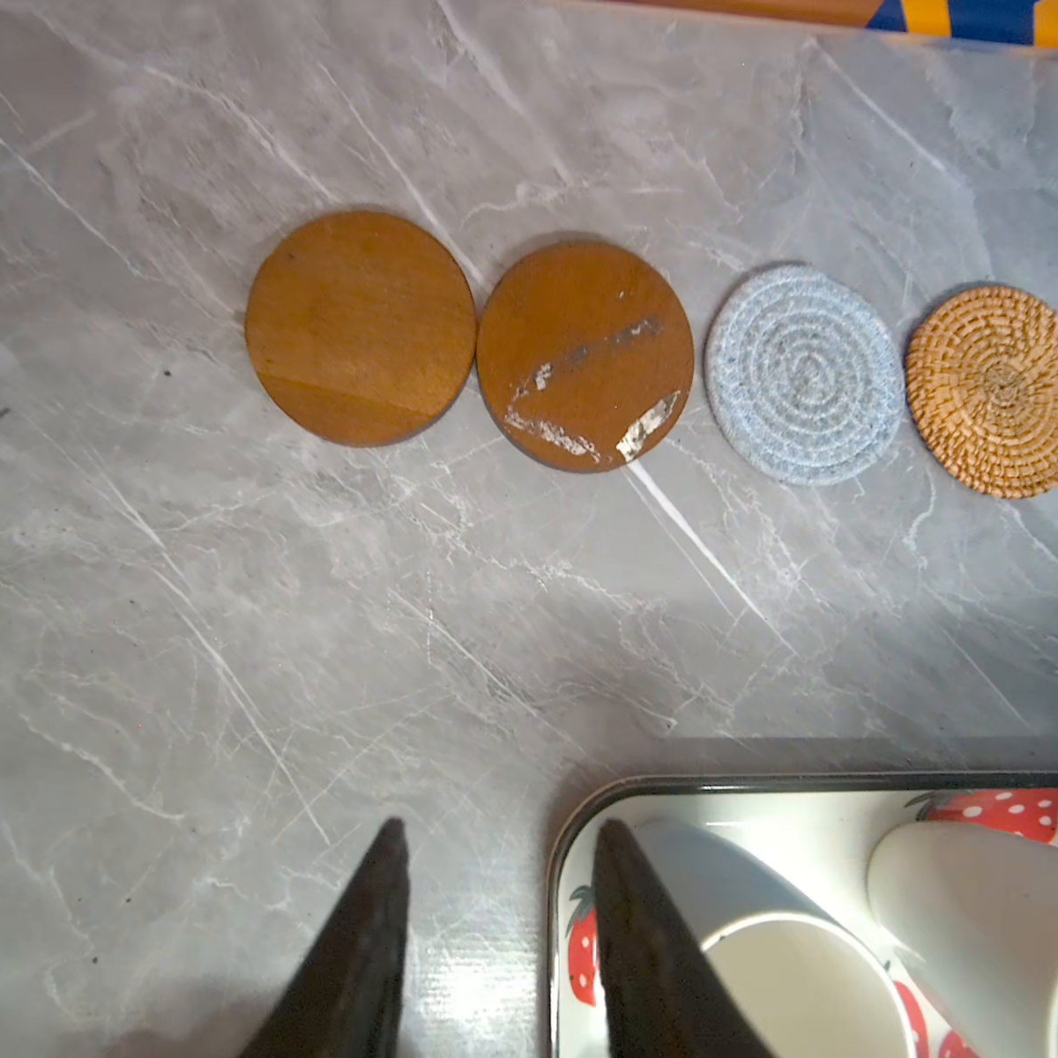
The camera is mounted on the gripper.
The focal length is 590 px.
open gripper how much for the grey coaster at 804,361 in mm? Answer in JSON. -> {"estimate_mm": 107}
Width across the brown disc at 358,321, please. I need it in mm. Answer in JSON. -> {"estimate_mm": 109}
